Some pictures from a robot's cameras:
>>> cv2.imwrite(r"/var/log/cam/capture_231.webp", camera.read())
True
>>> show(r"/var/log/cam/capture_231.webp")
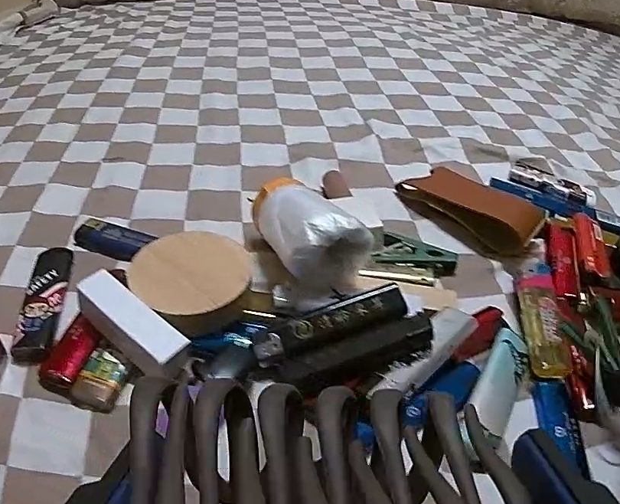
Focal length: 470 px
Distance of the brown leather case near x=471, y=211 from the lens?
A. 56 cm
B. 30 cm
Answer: B. 30 cm
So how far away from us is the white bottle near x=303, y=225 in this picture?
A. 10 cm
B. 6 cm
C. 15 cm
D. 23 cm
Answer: D. 23 cm
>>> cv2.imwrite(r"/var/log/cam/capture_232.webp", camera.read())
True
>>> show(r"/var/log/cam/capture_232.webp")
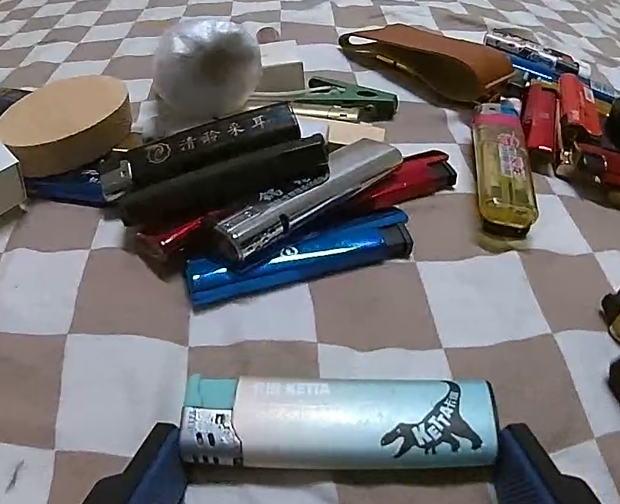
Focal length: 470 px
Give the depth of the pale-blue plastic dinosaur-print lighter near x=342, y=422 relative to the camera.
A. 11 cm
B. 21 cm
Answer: A. 11 cm
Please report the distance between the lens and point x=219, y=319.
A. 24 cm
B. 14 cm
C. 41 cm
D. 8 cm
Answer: B. 14 cm
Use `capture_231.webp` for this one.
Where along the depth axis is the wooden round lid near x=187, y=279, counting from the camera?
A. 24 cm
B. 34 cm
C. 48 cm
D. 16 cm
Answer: A. 24 cm
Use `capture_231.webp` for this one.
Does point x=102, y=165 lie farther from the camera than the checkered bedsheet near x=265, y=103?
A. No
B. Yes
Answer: A. No
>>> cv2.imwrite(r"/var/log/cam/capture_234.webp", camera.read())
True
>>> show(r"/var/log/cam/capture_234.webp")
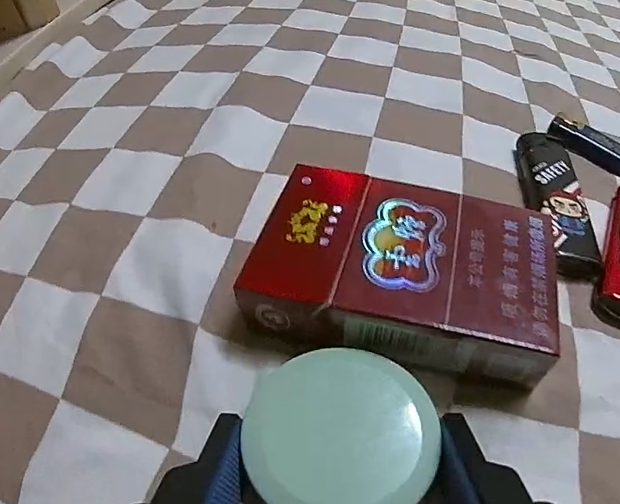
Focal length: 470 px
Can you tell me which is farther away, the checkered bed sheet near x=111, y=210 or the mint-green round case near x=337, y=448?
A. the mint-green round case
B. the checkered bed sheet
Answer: B. the checkered bed sheet
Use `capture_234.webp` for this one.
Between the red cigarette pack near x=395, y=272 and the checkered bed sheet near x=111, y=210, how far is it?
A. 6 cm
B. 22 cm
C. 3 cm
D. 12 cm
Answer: D. 12 cm
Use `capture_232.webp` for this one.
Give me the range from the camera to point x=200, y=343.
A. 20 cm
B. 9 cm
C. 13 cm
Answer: C. 13 cm
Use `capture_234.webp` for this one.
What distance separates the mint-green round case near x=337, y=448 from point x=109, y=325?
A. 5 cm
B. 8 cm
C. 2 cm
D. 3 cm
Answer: B. 8 cm
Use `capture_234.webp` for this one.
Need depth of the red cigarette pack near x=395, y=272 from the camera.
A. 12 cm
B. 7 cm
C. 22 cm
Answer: A. 12 cm
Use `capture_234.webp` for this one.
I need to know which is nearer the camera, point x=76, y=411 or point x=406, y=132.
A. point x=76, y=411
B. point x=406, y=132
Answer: A. point x=76, y=411
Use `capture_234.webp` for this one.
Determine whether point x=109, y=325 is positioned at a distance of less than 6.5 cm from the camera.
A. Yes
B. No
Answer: B. No
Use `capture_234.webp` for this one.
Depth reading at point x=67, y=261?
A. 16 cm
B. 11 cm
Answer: A. 16 cm
